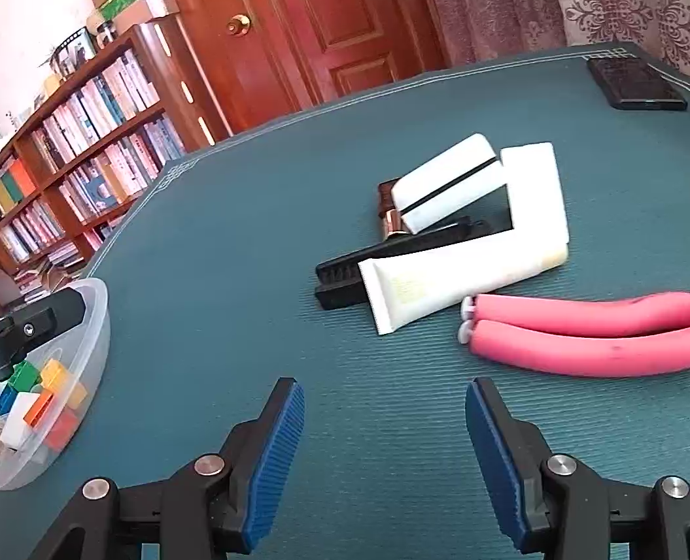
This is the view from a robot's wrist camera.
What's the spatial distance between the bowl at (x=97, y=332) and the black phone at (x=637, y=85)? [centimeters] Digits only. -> 50.9
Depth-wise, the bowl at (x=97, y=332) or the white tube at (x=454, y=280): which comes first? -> white tube
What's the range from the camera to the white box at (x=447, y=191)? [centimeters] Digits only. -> 20.4
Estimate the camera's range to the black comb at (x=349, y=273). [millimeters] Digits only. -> 220
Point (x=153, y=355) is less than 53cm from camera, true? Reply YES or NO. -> YES
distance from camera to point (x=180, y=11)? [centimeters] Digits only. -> 101.6
